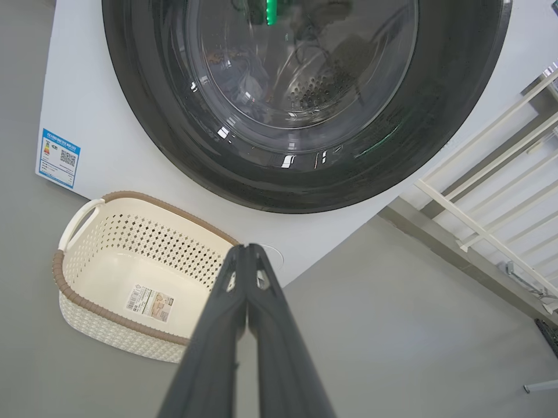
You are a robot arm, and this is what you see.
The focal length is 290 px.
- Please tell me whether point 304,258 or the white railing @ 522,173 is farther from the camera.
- the white railing @ 522,173
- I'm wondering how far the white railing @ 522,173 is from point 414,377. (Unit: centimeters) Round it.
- 116 cm
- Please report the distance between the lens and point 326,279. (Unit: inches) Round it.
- 32 in
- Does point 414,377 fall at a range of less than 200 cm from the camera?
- yes
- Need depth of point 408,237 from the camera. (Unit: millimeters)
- 1426 mm
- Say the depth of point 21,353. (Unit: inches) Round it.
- 13 in
